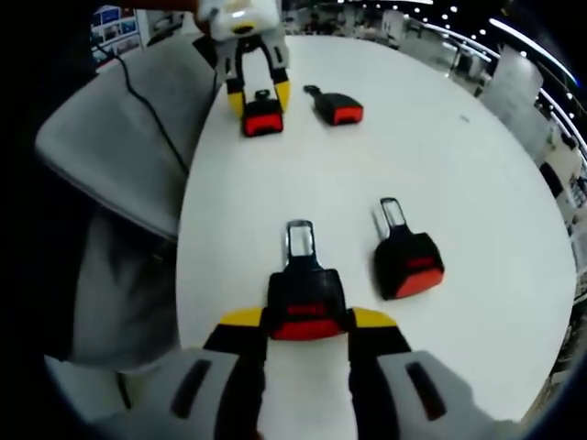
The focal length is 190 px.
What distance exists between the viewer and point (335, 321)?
10.4 centimetres

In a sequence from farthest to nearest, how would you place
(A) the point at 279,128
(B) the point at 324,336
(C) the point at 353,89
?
(C) the point at 353,89, (A) the point at 279,128, (B) the point at 324,336

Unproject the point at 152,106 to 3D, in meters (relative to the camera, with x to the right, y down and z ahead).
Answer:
(-0.190, -0.153, 0.161)

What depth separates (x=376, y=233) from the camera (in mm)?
161

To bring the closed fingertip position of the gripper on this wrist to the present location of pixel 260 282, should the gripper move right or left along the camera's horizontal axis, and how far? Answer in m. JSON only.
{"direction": "left", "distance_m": 0.033}

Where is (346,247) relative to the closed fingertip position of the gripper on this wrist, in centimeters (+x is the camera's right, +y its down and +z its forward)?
(3.4, -4.2, 2.9)

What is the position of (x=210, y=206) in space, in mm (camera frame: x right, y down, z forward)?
(-86, -17, 174)

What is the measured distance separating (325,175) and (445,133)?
0.285 meters

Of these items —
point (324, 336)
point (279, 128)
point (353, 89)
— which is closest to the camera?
point (324, 336)

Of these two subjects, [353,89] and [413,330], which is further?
[353,89]

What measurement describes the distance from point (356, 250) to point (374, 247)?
17 millimetres

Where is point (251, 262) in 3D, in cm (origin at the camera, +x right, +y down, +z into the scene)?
(-3.8, 3.0, 14.8)

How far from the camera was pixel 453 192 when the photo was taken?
18.7cm

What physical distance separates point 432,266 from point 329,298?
0.080 metres

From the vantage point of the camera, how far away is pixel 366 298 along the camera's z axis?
0.443 ft

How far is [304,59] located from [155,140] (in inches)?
21.77

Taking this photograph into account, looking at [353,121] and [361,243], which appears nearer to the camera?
[361,243]

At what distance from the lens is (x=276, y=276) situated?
4.96 inches

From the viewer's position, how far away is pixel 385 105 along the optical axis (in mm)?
283

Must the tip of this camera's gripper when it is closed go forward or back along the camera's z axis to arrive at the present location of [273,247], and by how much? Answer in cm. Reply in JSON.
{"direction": "forward", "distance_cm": 3.0}

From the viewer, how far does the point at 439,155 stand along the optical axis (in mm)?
221

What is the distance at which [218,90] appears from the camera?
343 mm

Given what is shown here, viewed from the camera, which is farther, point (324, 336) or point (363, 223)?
point (363, 223)

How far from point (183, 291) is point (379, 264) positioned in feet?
0.526

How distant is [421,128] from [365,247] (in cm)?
25.7

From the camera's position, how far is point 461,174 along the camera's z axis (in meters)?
0.205

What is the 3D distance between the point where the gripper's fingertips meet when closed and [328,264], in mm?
43
